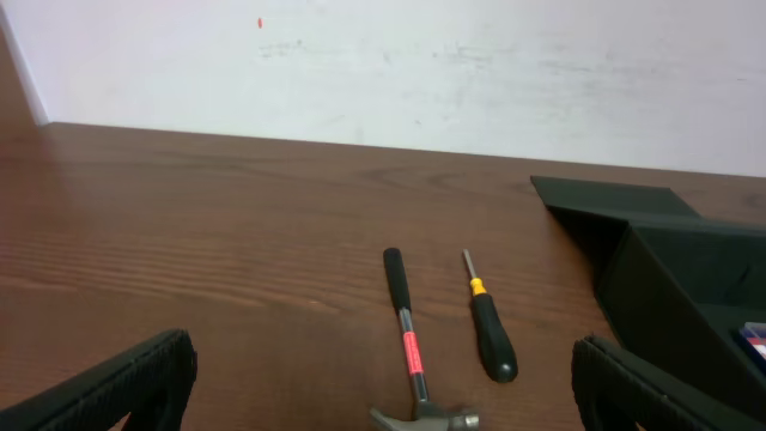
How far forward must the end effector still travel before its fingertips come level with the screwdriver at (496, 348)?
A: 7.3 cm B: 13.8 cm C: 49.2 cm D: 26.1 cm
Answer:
B
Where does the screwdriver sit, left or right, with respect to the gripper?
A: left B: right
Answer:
B
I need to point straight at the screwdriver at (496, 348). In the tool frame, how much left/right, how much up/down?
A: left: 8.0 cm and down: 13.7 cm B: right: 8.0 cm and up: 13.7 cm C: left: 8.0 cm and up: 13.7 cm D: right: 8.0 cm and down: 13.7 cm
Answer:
D
